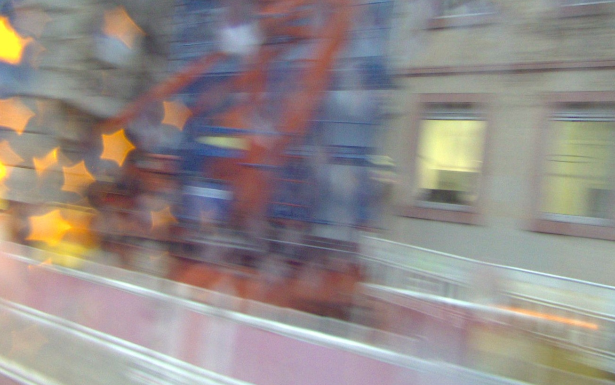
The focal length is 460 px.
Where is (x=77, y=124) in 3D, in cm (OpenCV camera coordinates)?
(-246, -70, 483)

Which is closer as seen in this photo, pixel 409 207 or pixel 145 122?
pixel 145 122

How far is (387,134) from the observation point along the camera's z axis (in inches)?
379

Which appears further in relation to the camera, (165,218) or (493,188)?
(493,188)

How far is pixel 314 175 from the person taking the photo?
8.40 meters

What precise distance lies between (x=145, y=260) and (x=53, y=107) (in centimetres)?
179

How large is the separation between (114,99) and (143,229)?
4.80 feet

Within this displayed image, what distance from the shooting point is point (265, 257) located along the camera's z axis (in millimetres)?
10541

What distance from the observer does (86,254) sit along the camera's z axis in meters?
2.71

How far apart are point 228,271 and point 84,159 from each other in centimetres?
225

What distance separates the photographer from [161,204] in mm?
5011

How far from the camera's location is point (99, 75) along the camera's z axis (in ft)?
15.8

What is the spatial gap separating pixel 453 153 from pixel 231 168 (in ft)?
33.9

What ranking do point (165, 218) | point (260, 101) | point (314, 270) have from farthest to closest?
point (314, 270)
point (260, 101)
point (165, 218)

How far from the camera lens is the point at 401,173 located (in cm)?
940

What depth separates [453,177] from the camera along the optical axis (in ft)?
40.2

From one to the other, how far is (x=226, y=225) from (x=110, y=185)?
4.59 ft

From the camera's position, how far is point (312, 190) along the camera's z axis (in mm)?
8352

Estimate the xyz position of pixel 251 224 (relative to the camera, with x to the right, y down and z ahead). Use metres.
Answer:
(-0.76, 0.42, 6.25)

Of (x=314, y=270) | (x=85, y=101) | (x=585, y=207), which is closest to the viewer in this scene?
(x=85, y=101)

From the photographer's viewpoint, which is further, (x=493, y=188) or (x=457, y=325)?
(x=493, y=188)

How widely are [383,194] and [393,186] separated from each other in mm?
261

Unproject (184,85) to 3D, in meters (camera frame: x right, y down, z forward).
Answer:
(-1.39, -1.16, 5.23)
